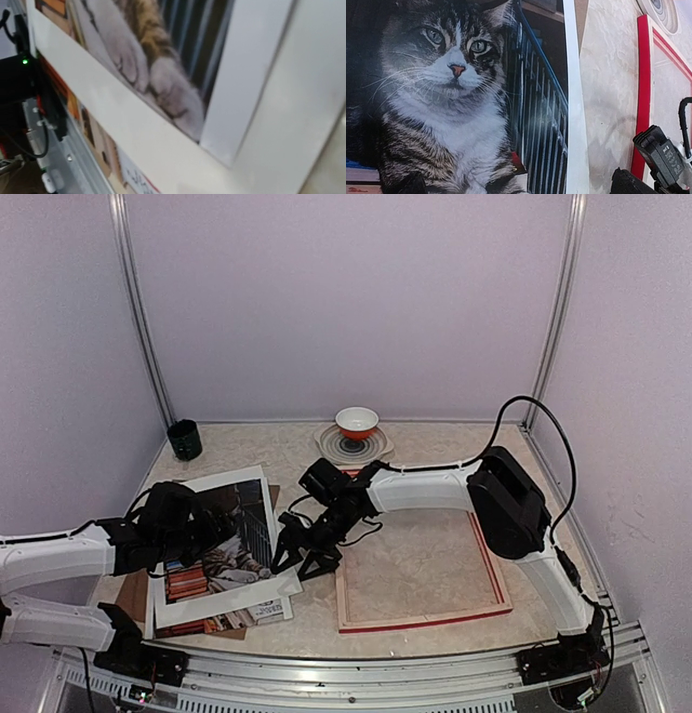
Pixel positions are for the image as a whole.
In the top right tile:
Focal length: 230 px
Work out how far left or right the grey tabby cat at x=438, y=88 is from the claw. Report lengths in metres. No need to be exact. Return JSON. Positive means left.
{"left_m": 0.05}
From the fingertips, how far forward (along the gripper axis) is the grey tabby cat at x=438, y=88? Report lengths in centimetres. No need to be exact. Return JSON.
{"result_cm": 7}
